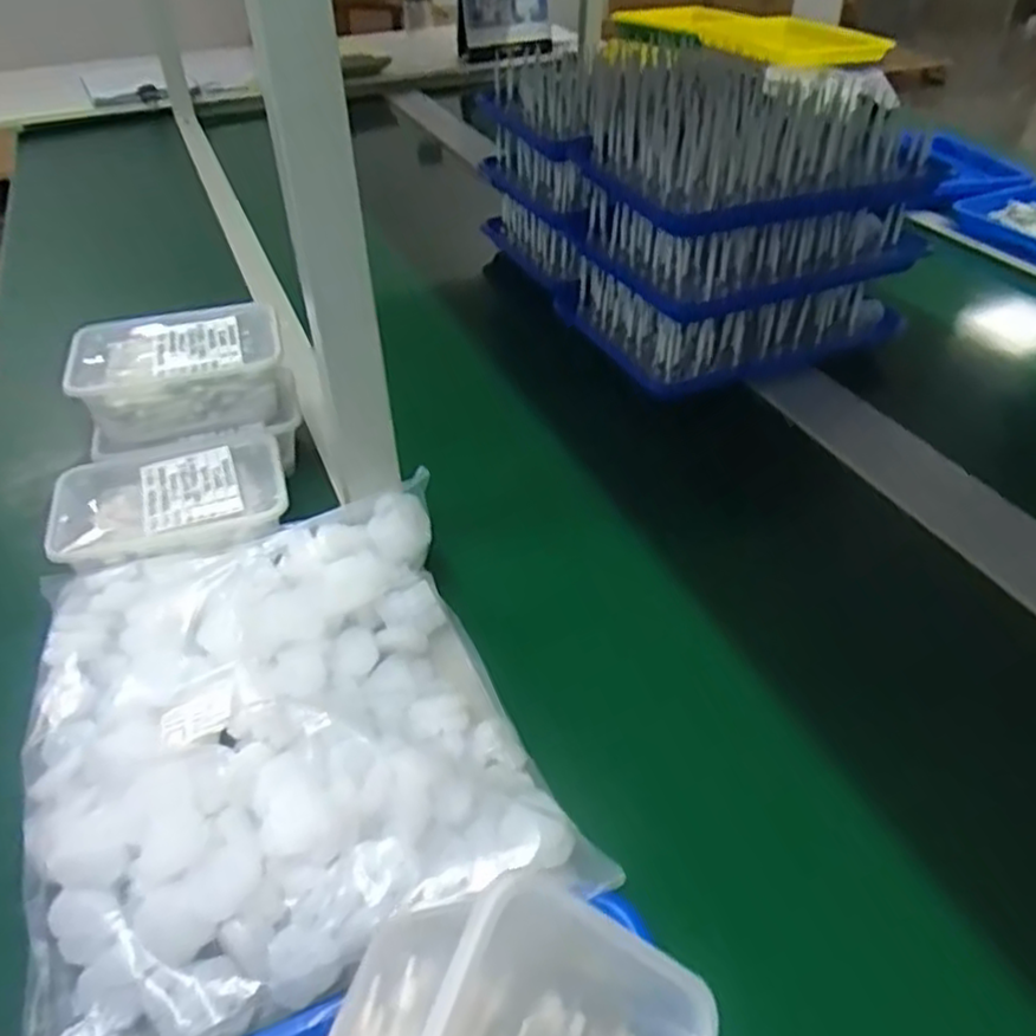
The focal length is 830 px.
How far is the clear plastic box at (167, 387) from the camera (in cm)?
70.8
